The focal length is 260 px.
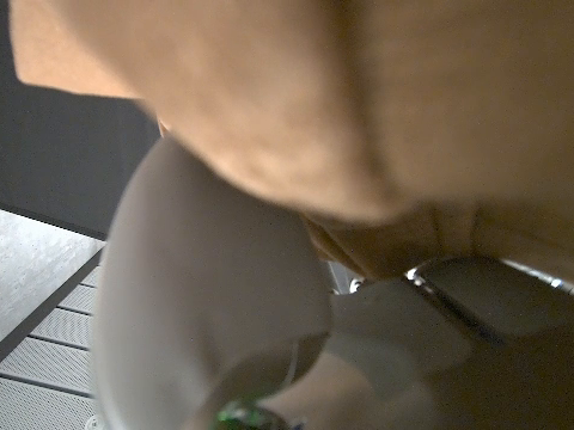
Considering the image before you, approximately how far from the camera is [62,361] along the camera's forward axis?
107.7 cm

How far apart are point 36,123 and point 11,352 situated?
3.354 ft

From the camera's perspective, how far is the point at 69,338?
1168mm

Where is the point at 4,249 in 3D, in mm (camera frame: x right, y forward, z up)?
(-1237, 1001, -135)

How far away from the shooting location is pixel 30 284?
1.178 meters

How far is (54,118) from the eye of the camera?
68.9cm

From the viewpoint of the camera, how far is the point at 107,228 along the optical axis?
848 mm

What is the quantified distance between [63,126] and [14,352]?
1057 mm

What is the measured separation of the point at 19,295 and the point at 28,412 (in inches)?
20.32

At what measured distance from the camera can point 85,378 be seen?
105.9cm

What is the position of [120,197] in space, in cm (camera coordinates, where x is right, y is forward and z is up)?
(-54.0, 79.4, 5.2)

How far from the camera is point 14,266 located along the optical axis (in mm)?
1070

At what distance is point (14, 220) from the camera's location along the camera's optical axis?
103.3 cm

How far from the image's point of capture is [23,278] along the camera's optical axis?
112.5 cm

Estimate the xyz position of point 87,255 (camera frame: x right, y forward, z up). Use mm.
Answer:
(-1342, 1613, -247)

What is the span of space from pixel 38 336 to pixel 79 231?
718 millimetres

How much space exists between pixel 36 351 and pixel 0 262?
0.413 metres
